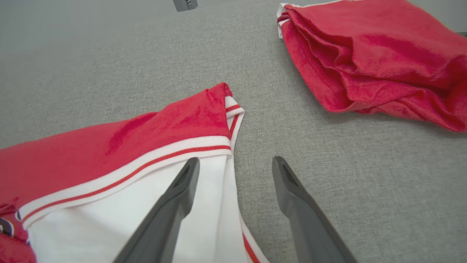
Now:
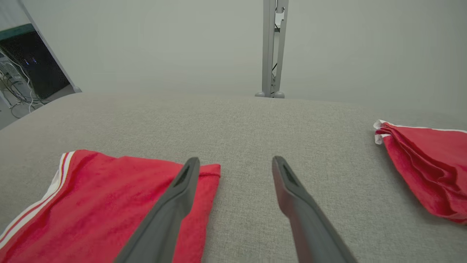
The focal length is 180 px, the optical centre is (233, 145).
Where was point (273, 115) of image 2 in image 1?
[160, 35]
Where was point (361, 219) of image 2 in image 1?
[249, 140]
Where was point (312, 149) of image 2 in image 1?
[200, 67]
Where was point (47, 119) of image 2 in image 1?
out of view
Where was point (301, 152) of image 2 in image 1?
[186, 74]
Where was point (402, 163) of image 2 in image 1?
[301, 53]
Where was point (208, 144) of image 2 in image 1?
[71, 99]
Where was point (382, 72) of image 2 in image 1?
out of view
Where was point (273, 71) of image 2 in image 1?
out of view
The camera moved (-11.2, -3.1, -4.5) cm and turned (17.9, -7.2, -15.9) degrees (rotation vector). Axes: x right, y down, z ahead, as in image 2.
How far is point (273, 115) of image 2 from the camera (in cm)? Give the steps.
Match in image 1: (160, 35)
Lens distortion: small
Without the rotation = (160, 35) rotated by (-17.9, 7.2, 15.9) degrees = (213, 93)
Shift in x = 213 − 273 = -60 px
Pixels from centre = 213 − 233 = -20 px
Depth = (focal length × move right − pixels from centre × move ahead) ÷ shift = (180 × (-11.2) − (-20) × (-4.5)) ÷ (-60) = (-2016 − 90) ÷ (-60) = -2106 ÷ (-60) = 35.1 cm
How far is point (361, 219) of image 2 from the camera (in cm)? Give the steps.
Match in image 1: (249, 140)
Lens distortion: small
Without the rotation = (249, 140) rotated by (-17.9, 7.2, 15.9) degrees = (266, 206)
Shift in x = 266 − 361 = -95 px
Pixels from centre = 266 − 233 = 33 px
Depth = (focal length × move right − pixels from centre × move ahead) ÷ shift = (180 × (-11.2) − 33 × (-4.5)) ÷ (-95) = (-2016 − (-148.5)) ÷ (-95) = -1867.5 ÷ (-95) = 19.7 cm
